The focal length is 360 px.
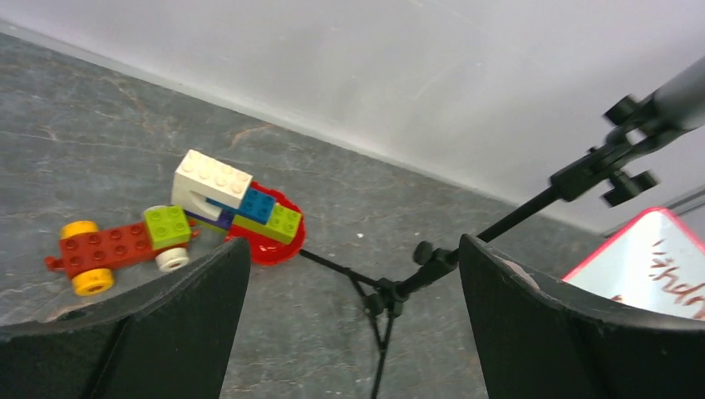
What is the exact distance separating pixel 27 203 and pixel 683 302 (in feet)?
2.423

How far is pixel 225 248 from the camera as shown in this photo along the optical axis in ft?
0.408

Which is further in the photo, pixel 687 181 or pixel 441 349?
pixel 687 181

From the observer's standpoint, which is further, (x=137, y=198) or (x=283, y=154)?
(x=283, y=154)

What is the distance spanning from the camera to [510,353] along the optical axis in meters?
0.099

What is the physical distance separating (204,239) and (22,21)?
1.125ft

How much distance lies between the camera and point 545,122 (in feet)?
1.860

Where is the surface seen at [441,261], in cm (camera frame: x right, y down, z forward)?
(7.2, 5.3, 31.1)

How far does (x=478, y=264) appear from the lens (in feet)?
0.407

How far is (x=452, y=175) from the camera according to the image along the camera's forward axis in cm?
65.2

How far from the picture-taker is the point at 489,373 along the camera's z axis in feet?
0.377

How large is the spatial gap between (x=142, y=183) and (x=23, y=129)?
0.391 ft

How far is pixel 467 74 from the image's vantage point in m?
0.494

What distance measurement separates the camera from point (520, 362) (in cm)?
9.3

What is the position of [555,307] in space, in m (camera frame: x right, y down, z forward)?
(0.043, 0.023, 0.078)

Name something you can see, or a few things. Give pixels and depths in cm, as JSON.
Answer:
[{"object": "toy brick car", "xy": [120, 245], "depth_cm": 31.4}, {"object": "red plate", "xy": [268, 251], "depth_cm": 38.3}]

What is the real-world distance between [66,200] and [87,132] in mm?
87

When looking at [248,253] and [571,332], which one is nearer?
[571,332]
